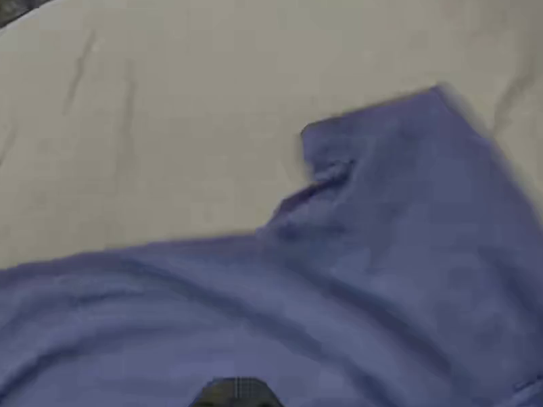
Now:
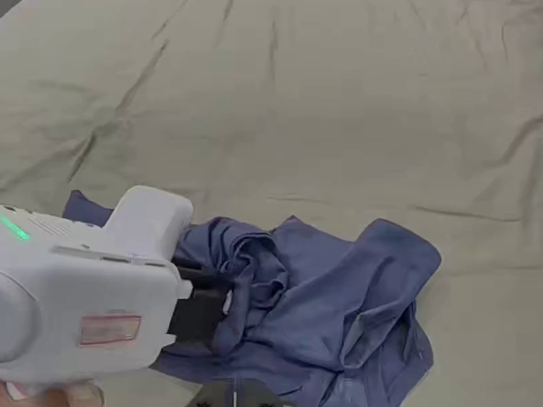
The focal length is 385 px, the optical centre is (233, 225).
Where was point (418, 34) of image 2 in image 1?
[314, 24]
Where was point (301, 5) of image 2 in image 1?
[164, 33]
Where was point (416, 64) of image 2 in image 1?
[319, 64]
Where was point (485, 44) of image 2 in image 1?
[406, 10]
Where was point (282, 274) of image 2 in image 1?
out of view
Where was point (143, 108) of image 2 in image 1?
out of view
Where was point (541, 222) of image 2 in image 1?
out of view
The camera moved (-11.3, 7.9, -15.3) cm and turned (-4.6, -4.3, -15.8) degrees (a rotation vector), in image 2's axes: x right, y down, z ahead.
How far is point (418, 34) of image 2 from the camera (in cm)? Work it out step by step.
Same point in image 1: (314, 24)
Lens distortion: too large to triangulate
Estimated depth ≈ 57.6 cm
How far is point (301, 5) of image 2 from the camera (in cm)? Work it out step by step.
Same point in image 1: (164, 33)
Lens distortion: too large to triangulate
Estimated depth ≈ 69.4 cm
